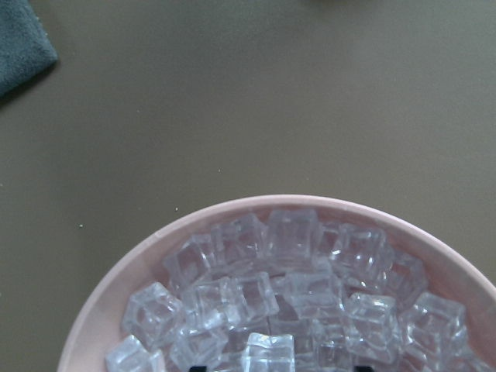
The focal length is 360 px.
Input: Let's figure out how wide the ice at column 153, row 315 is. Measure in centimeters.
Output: About 2.8 cm, judging by the image.
